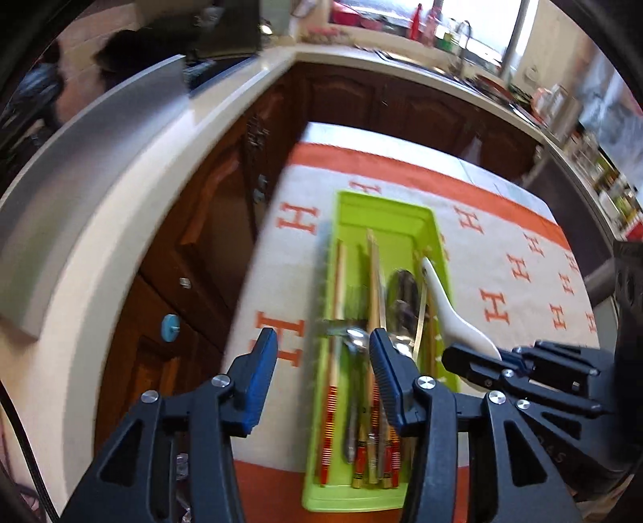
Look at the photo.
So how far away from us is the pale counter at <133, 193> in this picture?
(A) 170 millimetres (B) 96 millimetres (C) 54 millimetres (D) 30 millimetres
(A)
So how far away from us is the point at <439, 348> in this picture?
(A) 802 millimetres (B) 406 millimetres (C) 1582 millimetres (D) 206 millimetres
(D)
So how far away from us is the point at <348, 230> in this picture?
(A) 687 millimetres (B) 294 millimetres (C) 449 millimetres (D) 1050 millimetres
(B)
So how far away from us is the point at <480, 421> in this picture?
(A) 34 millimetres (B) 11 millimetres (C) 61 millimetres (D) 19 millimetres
(C)
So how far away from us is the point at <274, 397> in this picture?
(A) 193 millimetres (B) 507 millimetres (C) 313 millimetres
(A)
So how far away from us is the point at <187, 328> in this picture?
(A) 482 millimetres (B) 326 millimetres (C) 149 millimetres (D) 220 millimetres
(B)
